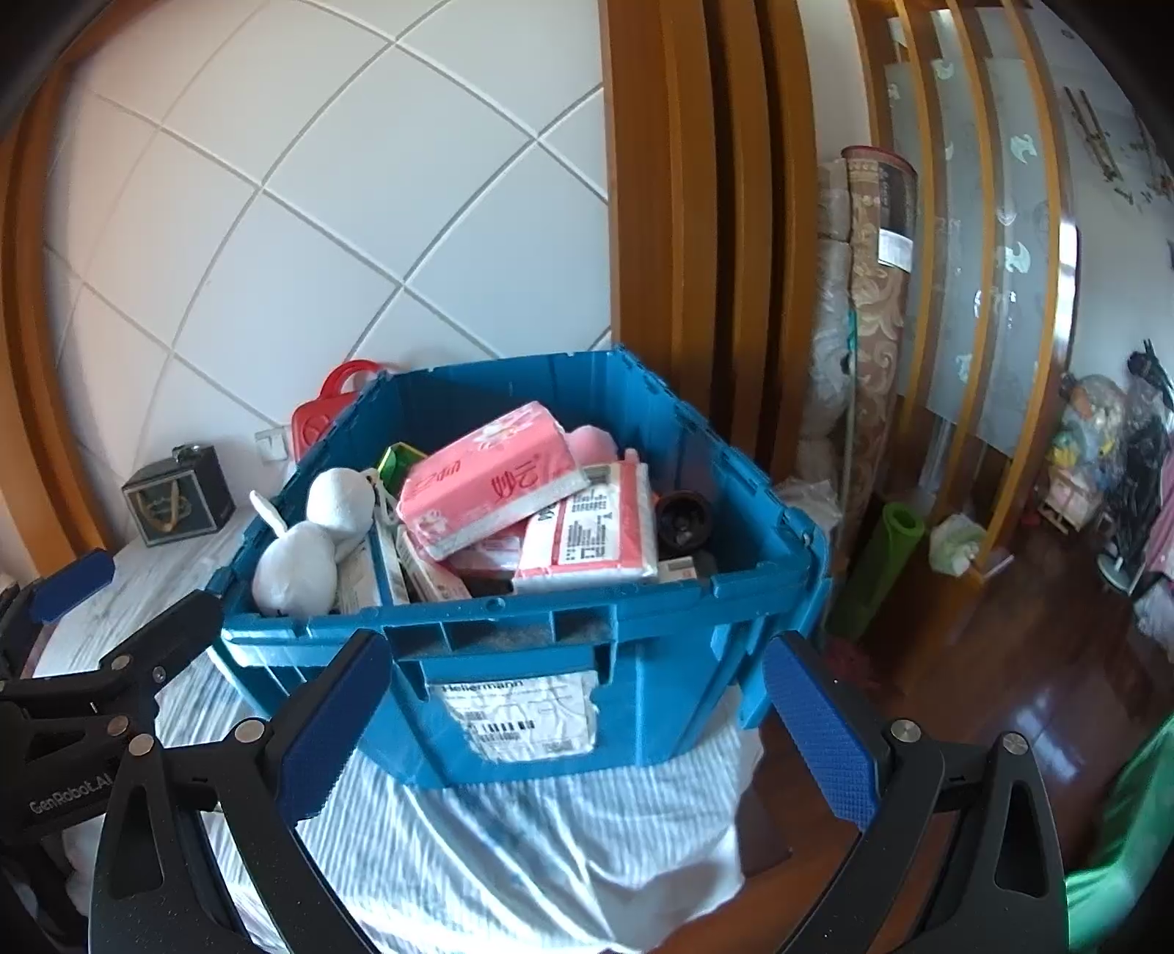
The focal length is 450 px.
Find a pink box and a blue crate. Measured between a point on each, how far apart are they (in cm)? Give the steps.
Pink box: at (511, 468), depth: about 27.6 cm
Blue crate: at (666, 647), depth: about 27.4 cm
Difference across the image: about 14.9 cm
Depth difference = 27.6 - 27.4 = 0.2 cm
Straight-line distance = sqrt(difference across the image^2 + depth difference^2) = sqrt(14.9^2 + 0.2^2) = 14.9 cm
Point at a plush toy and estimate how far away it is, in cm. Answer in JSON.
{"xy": [295, 581], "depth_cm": 24.9}
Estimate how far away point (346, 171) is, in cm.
64.9
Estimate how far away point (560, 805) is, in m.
0.386
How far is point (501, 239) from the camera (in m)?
0.822
